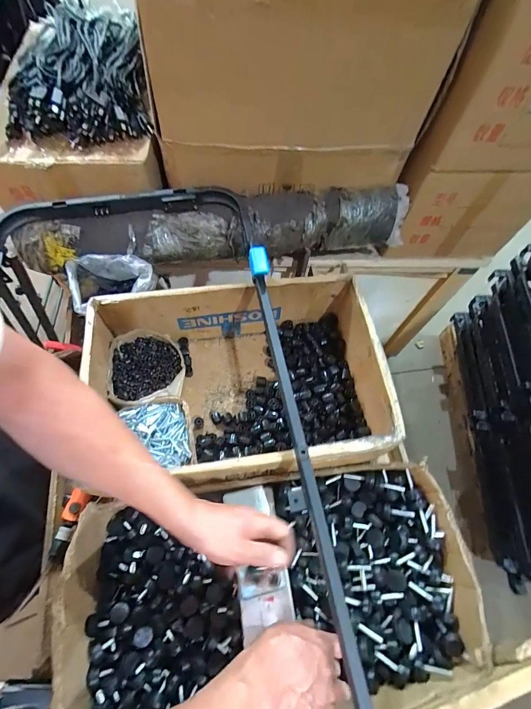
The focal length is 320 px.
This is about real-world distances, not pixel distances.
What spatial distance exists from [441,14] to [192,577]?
3.011 feet

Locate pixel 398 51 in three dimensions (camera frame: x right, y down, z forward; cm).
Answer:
(21.4, -48.2, 57.8)

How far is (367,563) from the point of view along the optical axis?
20.37 inches

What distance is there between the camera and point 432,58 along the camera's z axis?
57.8 cm

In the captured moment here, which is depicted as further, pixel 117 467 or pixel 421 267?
pixel 421 267

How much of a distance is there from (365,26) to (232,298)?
1.522 feet

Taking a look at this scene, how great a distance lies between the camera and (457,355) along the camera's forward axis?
1502mm

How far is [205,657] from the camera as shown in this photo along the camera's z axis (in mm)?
437

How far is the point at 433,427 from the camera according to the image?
60.47 inches

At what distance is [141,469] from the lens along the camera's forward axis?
0.375 m

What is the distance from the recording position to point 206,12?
57.7 cm

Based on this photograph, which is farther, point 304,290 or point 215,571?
point 304,290

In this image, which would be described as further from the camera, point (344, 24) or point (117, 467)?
point (344, 24)

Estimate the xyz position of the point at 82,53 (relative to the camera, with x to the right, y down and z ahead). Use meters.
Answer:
(-0.404, -0.651, 0.764)

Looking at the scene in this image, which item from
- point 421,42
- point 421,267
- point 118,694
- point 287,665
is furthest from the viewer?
point 421,267

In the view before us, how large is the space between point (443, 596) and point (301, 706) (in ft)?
0.920

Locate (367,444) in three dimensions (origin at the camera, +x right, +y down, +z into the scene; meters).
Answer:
(0.161, 0.148, 0.506)

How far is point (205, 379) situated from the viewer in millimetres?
737

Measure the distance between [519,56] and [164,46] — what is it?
0.626m

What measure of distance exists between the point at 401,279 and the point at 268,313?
2.327 ft

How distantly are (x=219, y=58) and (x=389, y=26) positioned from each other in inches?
12.48

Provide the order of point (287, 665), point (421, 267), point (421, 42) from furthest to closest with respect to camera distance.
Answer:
point (421, 267), point (421, 42), point (287, 665)

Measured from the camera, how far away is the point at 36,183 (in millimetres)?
683
